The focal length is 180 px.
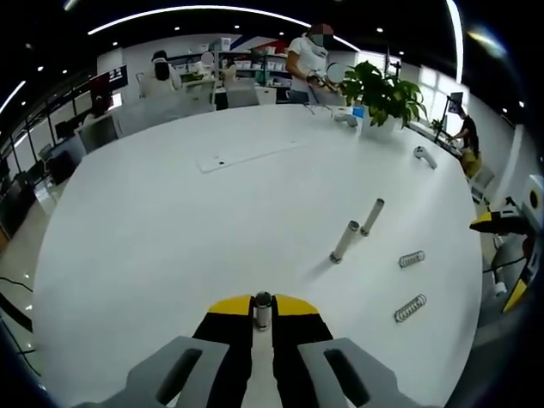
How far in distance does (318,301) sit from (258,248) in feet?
0.306

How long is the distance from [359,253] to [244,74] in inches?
227.66

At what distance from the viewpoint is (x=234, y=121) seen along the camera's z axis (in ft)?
2.163

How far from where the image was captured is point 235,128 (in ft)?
1.896

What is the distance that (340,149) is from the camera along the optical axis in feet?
1.584

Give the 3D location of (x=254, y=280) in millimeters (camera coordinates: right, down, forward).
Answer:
(-18, 80, 178)

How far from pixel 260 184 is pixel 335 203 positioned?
132 mm

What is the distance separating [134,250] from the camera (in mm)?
188

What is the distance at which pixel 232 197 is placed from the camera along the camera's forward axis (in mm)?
285

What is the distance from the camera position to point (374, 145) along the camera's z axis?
1.886 feet

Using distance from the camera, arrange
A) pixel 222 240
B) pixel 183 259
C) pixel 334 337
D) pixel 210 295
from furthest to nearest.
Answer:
pixel 222 240
pixel 183 259
pixel 210 295
pixel 334 337

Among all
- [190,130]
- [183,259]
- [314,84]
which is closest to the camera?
[183,259]

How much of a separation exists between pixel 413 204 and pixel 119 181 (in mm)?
667

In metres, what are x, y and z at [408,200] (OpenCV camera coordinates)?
(0.299, -0.011, 0.316)

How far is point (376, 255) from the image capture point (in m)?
0.208

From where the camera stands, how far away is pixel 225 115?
760 mm

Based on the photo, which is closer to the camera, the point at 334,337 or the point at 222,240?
the point at 334,337

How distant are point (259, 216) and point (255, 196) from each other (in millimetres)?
48

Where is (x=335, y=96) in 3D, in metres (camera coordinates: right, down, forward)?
(0.518, -0.874, 1.227)

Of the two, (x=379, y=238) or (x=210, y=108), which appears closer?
(x=379, y=238)

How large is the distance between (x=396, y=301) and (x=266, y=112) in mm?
905

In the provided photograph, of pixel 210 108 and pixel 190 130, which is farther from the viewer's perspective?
pixel 210 108

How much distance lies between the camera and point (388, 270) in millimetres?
189
